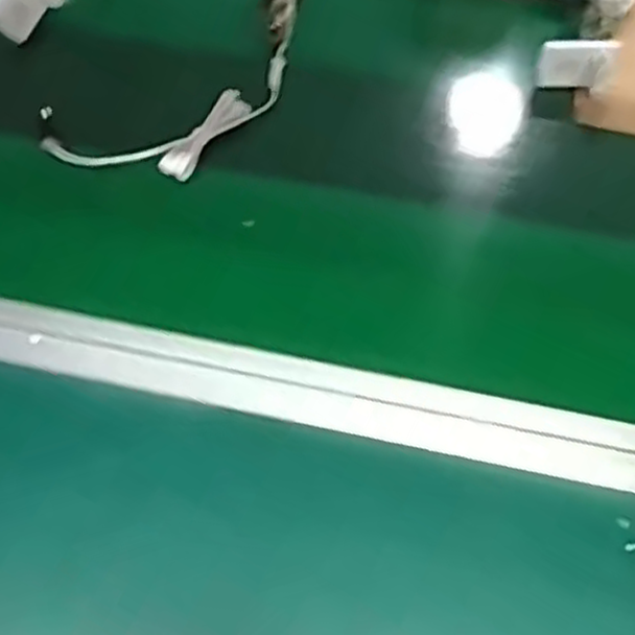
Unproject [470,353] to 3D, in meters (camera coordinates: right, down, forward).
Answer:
(0.192, 0.042, 1.040)

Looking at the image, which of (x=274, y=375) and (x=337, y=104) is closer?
(x=274, y=375)

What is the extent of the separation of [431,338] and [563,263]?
18.8cm

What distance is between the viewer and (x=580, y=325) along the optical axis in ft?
3.35

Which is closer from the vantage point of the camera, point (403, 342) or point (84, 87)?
point (84, 87)

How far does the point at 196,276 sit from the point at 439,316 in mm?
322

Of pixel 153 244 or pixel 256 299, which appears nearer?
pixel 153 244

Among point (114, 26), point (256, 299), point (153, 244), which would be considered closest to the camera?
point (114, 26)

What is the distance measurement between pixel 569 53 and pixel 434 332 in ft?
1.56

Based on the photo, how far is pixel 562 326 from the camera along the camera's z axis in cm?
102.4

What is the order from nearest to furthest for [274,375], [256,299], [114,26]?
[274,375]
[114,26]
[256,299]

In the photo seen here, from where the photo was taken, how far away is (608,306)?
1008 mm

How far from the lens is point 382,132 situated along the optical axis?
0.93m

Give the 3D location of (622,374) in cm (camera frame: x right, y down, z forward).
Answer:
(36.9, 6.4, 100.9)

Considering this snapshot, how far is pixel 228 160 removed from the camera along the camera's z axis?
0.85 metres

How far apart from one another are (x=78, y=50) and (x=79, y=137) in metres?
0.08

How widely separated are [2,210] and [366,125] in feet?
1.38

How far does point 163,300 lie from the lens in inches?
34.43

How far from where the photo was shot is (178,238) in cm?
84.8

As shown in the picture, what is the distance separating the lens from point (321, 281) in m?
0.97

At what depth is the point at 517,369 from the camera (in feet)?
3.41

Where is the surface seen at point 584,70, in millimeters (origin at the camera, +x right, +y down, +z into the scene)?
(210, -195, 617)
